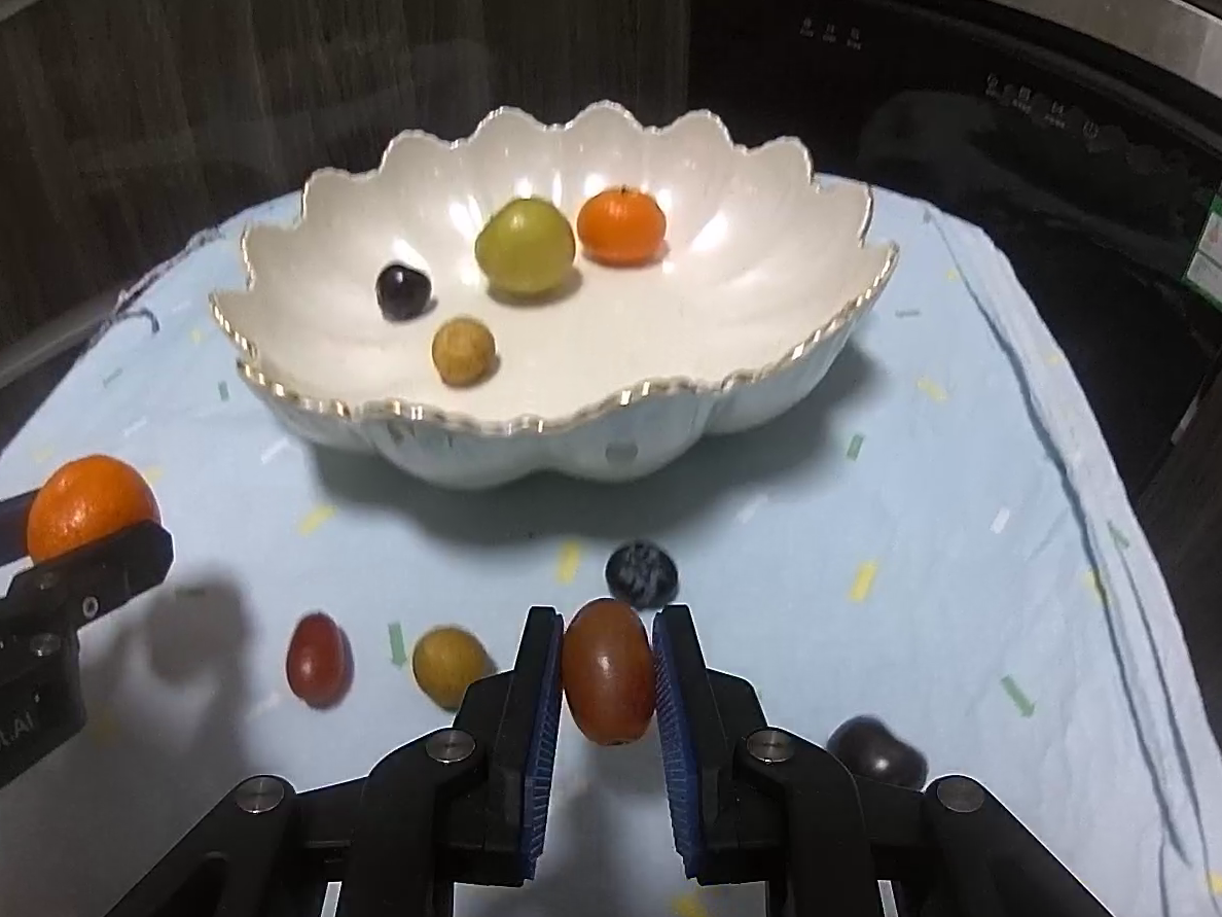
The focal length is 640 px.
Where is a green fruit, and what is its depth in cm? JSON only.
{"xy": [526, 248], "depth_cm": 27.9}
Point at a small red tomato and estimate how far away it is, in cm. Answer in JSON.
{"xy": [320, 657], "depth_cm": 16.6}
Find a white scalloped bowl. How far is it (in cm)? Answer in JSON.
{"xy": [749, 300], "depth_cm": 29.0}
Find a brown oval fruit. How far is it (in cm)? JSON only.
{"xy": [606, 657], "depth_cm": 10.9}
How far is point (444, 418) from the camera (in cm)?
15.6
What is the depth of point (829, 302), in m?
0.239
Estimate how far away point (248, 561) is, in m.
0.205
